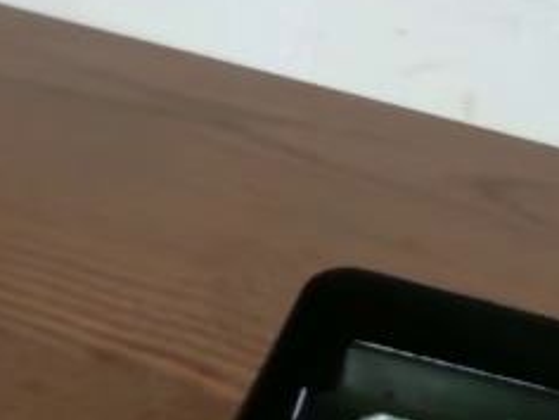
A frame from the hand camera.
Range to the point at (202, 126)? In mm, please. 546 mm
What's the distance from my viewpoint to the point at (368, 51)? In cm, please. 58.7 cm
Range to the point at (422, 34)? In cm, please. 56.6 cm
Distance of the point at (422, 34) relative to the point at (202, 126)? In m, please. 0.173 m
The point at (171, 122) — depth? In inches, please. 21.5 in
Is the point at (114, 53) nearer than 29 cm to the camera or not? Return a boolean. false
